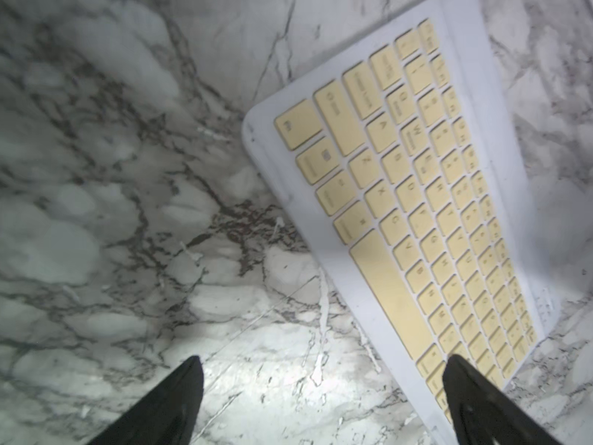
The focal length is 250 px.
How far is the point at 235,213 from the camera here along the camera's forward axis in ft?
0.358

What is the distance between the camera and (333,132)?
118 mm

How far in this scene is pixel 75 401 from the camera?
0.325 ft

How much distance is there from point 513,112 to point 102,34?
220 millimetres

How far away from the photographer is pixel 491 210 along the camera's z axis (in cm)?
15.7

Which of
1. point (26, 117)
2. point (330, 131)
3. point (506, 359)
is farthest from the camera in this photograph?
point (506, 359)

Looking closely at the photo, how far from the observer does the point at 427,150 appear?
0.136 metres

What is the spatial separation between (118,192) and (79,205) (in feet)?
0.040

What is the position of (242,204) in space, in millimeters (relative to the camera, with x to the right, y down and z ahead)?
(-22, -7, 109)

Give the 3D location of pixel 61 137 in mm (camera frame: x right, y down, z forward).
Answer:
(-77, -26, 90)

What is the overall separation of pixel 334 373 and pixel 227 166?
11.3 centimetres

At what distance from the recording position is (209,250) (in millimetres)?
107

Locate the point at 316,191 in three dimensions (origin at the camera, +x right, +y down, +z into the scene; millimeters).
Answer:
(10, -14, 118)

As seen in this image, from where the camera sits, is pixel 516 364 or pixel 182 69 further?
pixel 516 364

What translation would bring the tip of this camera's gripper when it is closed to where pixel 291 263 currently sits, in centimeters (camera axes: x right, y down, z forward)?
(-1.1, -3.4, 2.5)

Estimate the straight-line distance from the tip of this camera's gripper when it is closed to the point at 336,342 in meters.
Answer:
0.040

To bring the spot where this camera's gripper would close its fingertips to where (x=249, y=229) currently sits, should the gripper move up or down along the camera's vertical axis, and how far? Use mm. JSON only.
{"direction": "up", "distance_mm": 49}

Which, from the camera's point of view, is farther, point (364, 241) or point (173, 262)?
point (364, 241)

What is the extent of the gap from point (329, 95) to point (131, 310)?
0.387ft

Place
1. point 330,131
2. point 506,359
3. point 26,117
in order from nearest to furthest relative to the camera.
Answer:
point 26,117 < point 330,131 < point 506,359

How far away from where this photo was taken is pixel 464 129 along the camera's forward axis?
0.143m

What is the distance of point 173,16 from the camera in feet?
0.314

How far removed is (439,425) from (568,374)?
17.2 cm

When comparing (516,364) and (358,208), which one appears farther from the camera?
(516,364)

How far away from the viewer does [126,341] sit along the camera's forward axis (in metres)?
0.102

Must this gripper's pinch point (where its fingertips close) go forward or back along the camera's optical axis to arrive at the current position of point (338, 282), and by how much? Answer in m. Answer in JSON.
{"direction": "forward", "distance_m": 0.033}
